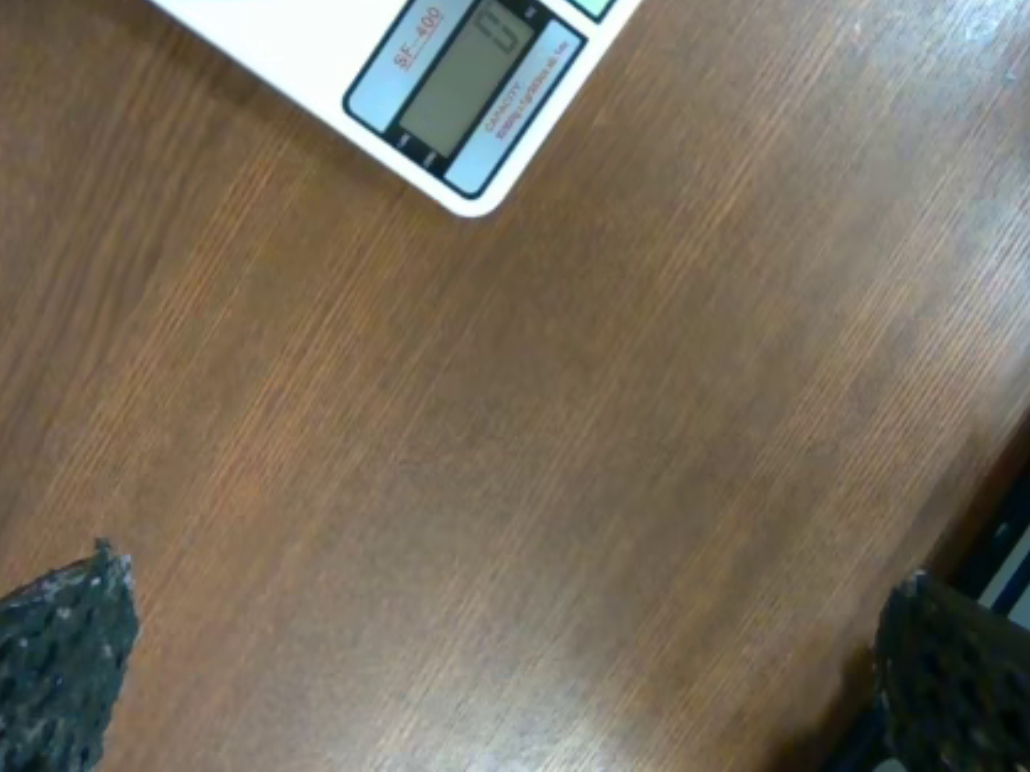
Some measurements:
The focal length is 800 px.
Operator: Need the display at column 494, row 40's length. Round it.
Robot: Approx. 5 centimetres
Operator: I'm wondering how far the display at column 494, row 40 is from the scale at column 422, row 3. Round it.
Robot: Approx. 3 centimetres
Operator: What's the grasp width for the display at column 494, row 40? Round it.
Robot: Approx. 2 centimetres
Operator: Let me know the depth of the scale at column 422, row 3. Round it.
Robot: Approx. 26 centimetres
